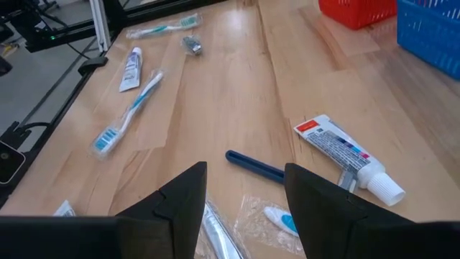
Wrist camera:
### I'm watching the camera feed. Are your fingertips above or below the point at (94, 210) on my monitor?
above

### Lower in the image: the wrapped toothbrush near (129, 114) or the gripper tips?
the gripper tips

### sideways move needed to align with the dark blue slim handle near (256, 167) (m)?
right: 0.015 meters

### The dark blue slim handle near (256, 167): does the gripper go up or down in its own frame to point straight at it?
down

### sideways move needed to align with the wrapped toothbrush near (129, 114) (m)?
left: 0.144 meters

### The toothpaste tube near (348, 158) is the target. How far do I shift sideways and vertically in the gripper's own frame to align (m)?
right: 0.085 meters, down: 0.030 meters

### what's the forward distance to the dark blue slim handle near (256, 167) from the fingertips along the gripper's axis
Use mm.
94 millimeters

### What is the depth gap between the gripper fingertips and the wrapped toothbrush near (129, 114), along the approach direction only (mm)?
207 millimeters

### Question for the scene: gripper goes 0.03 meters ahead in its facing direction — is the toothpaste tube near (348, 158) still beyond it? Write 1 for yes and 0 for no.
1

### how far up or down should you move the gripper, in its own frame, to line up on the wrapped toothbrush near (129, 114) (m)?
down: 0.034 meters

